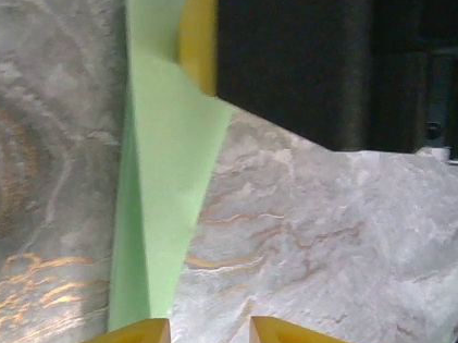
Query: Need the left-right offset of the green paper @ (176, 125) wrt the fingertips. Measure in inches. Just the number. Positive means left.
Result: 0.4
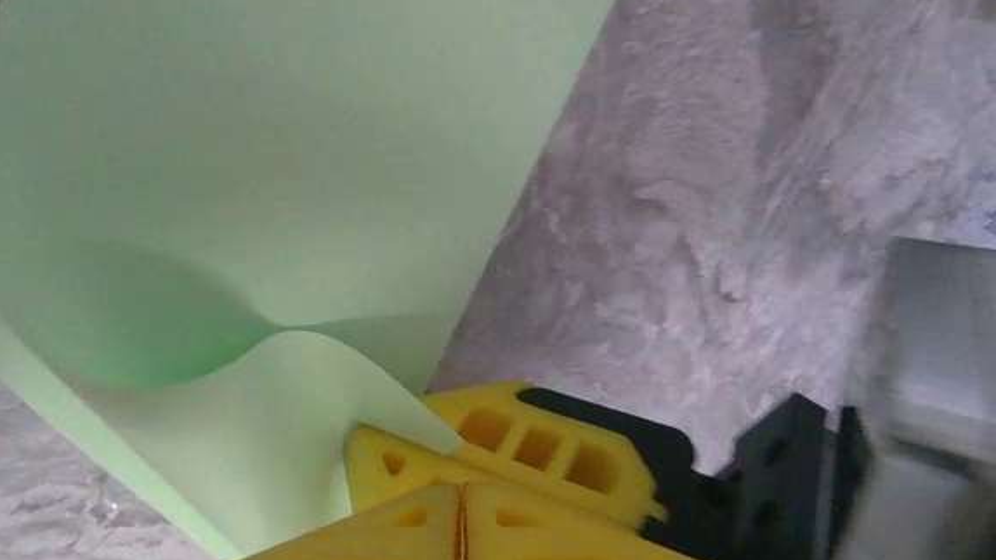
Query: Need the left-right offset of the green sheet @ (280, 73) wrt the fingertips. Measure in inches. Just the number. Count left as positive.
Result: 1.1
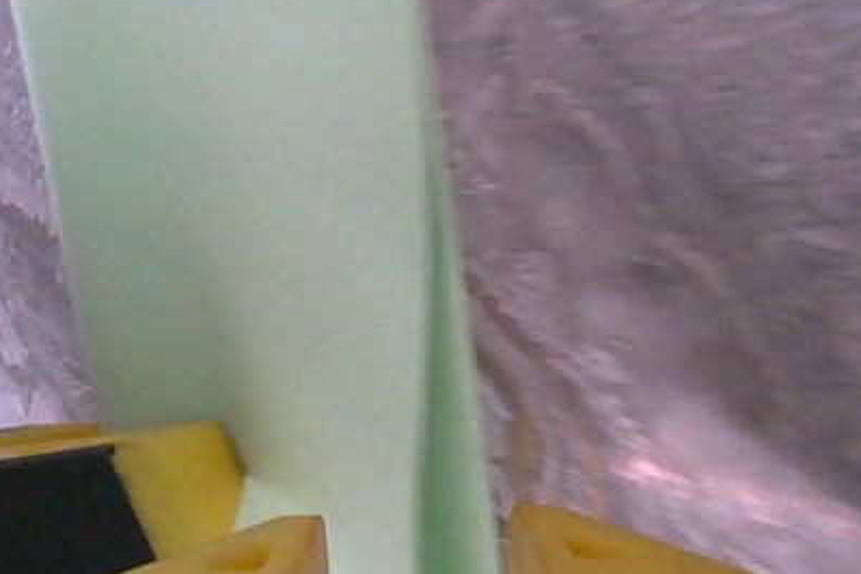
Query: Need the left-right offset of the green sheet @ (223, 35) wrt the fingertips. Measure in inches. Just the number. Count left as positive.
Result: 1.3
